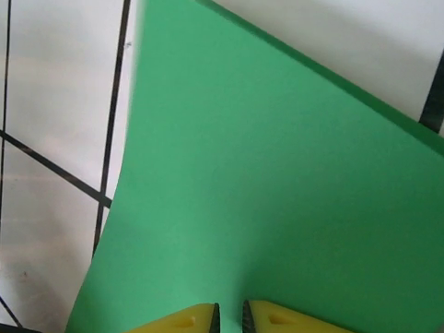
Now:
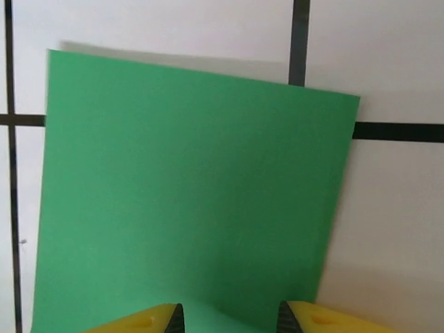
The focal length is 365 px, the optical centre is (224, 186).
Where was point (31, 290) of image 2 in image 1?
[127, 99]
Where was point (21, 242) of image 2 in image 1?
[126, 45]
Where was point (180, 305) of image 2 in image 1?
on the gripper
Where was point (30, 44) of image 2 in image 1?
out of view
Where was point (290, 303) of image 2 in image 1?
on the gripper
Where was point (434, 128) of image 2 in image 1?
out of view
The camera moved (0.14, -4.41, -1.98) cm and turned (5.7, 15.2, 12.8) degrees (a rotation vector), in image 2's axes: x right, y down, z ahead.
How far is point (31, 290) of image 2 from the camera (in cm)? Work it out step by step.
In image 1: (127, 99)
Lens distortion: small
With the camera's turn undone = (127, 99) rotated by (-5.7, -15.2, -12.8) degrees = (1, 166)
Shift in y = 166 − 290 = -124 px
Pixels from centre = 166 − 186 = -20 px
Depth = (focal length × move down − pixels from centre × move ahead) ÷ shift = (365 × (-4.41) − (-20) × (-1.98)) ÷ (-124) = (-1609.65 − 39.6) ÷ (-124) = -1649.25 ÷ (-124) = 13.3 cm
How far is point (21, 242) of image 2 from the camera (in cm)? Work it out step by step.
In image 1: (126, 45)
Lens distortion: small
With the camera's turn undone = (126, 45) rotated by (-5.7, -15.2, -12.8) degrees = (-12, 109)
Shift in y = 109 − 242 = -133 px
Pixels from centre = 109 − 186 = -77 px
Depth = (focal length × move down − pixels from centre × move ahead) ÷ shift = (365 × (-4.41) − (-77) × (-1.98)) ÷ (-133) = (-1609.65 − 152.46) ÷ (-133) = -1762.11 ÷ (-133) = 13.2 cm
